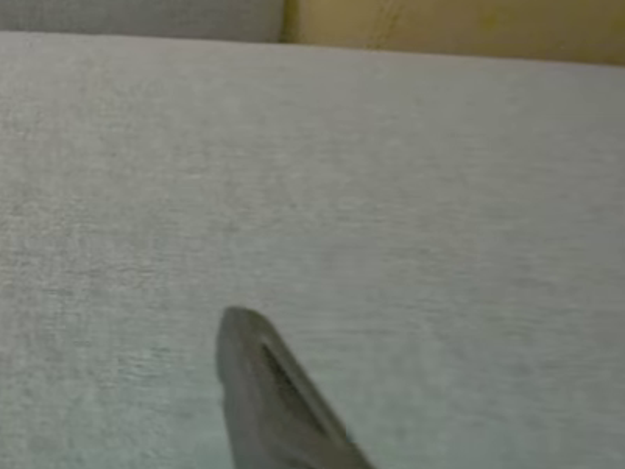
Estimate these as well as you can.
> Which is closest to the camera between the surface at (186, 303) and the surface at (507, 21)?
Looks like the surface at (186, 303).
> Which is closest to the camera between the surface at (323, 94) and the surface at (231, 276)?
Looks like the surface at (231, 276).
> Which is closest to the camera between the surface at (536, 295) and the surface at (31, 218)?
Looks like the surface at (31, 218).
> How much distance separates the camera from the surface at (130, 148)?
Roughly 235 millimeters.
